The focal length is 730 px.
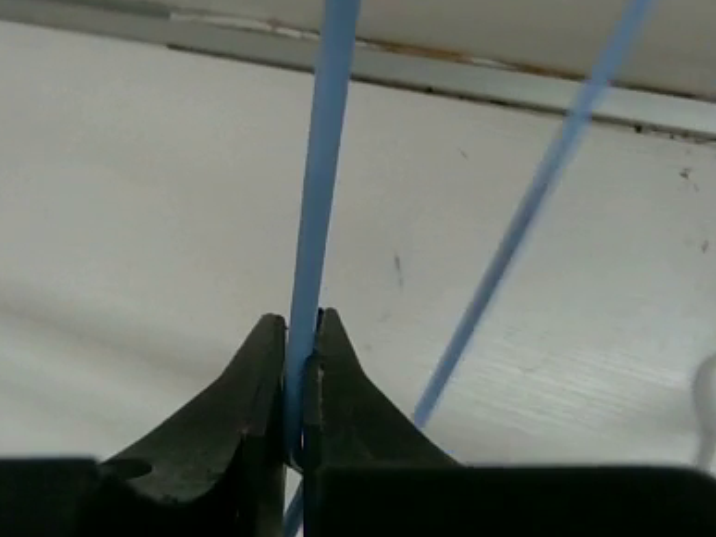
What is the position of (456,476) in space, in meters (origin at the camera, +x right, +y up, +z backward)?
(0.004, -0.009, -0.033)

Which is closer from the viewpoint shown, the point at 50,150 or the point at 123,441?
the point at 123,441

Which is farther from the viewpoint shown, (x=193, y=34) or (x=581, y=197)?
(x=193, y=34)

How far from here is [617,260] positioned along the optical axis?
1.411ft

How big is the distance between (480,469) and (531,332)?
40.6cm

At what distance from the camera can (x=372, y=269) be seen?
45.6 cm

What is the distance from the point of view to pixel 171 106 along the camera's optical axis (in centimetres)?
51.8

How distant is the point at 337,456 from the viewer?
0.256 feet

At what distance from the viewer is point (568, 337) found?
424 millimetres

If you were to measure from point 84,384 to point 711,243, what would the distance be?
0.393 meters

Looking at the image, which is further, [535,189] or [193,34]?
[193,34]

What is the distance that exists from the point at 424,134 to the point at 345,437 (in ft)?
1.337

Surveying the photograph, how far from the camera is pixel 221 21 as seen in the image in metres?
0.532

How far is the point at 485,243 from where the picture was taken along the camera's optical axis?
44.8 cm

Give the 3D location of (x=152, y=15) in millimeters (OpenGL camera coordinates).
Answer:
(-157, 193, -545)

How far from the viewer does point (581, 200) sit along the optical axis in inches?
17.47

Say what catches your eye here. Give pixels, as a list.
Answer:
- hanger (335,62)

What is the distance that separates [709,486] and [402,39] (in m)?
0.494
